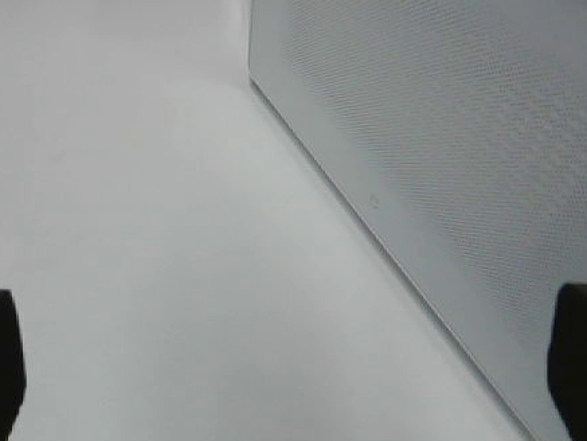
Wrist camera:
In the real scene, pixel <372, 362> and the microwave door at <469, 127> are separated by 15.3cm, point to point.
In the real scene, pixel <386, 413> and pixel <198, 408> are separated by 10.3cm, point to point.
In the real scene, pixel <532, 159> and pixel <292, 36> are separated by 20.7cm, point to point.
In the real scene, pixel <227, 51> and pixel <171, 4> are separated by 8.4cm, point to point.
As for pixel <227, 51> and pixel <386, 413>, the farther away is pixel <227, 51>.
